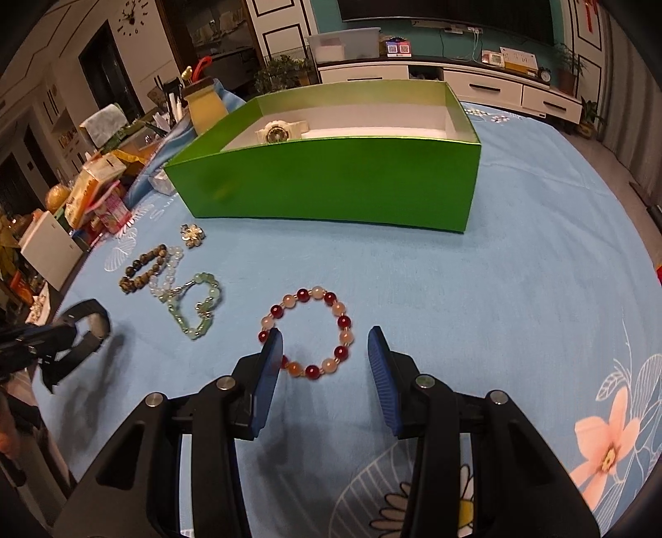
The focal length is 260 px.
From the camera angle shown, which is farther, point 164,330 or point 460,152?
point 164,330

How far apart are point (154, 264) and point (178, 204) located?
0.394ft

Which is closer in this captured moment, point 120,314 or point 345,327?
point 345,327

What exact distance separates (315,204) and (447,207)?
0.099 metres

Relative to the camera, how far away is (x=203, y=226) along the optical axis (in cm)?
24.3

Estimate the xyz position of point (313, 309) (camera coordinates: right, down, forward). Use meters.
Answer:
(-0.008, 0.025, 0.158)

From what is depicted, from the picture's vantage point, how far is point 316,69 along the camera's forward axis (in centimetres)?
139.4

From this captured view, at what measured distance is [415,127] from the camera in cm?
28.9

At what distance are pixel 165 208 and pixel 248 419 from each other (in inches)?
13.17

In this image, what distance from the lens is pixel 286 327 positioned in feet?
0.506

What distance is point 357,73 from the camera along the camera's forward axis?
131.3 cm

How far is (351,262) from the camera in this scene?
0.576 feet

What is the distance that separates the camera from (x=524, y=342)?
0.371 ft

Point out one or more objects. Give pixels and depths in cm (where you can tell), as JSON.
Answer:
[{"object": "white watch", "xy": [279, 131], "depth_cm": 29.3}, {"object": "red-and-pink bead bracelet", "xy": [308, 333]}, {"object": "long white TV cabinet", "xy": [467, 83], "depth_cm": 115.0}, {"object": "teal wall", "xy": [429, 40]}, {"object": "wall clock", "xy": [131, 18]}, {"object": "green box", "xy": [331, 186], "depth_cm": 17.5}]

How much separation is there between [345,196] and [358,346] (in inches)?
4.11

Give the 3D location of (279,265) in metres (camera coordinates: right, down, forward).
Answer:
(-0.035, -0.003, 0.187)

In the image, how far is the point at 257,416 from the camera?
2.75 inches

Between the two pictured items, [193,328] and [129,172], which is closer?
[193,328]
